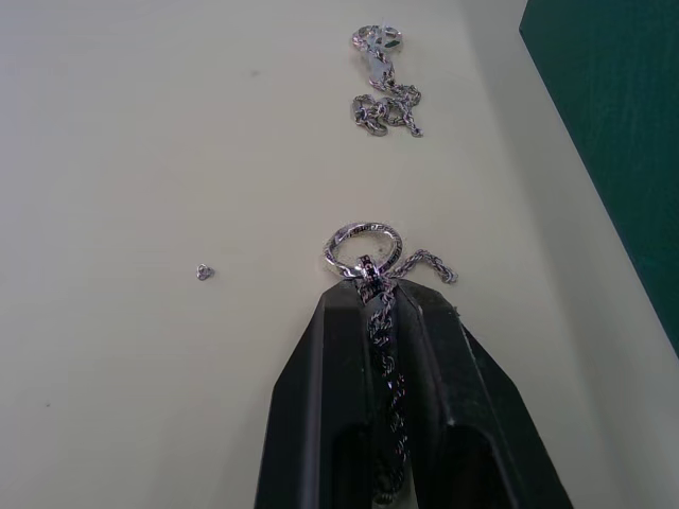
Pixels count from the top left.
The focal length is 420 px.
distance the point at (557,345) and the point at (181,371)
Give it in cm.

about 8.4 cm

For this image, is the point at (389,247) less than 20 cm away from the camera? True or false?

true

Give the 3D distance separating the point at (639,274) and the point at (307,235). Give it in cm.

about 8.6 cm

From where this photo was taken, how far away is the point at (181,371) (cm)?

about 9.1 cm

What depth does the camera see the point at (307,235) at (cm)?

about 11.2 cm

